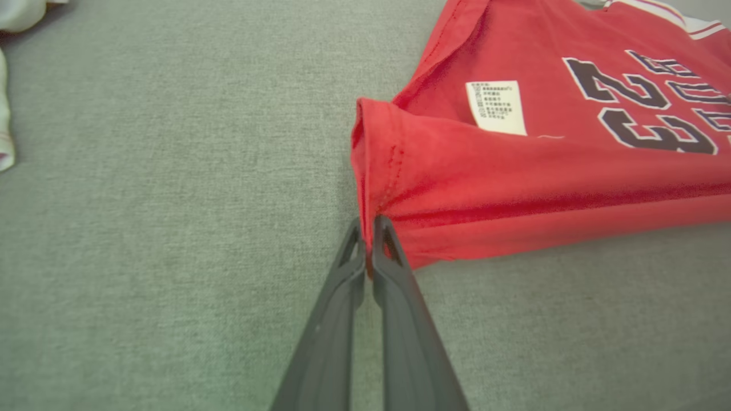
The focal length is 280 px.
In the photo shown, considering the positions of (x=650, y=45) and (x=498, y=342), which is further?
(x=650, y=45)

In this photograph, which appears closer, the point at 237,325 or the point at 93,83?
the point at 237,325

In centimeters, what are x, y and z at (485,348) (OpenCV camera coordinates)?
(4.7, 5.1, 10.7)

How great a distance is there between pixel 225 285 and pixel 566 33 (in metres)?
0.299

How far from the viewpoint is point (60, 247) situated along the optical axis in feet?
0.349

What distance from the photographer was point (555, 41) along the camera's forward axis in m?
0.205

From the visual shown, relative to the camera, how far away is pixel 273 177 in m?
0.128

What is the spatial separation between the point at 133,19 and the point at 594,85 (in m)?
0.331

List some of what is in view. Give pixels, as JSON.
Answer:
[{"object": "white label", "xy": [495, 107]}]

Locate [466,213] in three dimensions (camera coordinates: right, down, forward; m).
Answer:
(0.045, -0.003, 0.124)

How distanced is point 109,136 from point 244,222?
8.7cm

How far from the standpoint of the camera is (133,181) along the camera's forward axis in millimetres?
121

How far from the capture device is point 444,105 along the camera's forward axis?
16.4cm

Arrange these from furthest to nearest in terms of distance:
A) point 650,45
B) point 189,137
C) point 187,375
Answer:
1. point 650,45
2. point 189,137
3. point 187,375

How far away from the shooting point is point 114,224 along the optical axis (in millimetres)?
112

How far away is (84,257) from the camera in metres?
0.106

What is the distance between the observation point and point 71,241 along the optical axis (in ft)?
0.354

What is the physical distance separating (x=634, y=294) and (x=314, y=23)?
0.248 metres
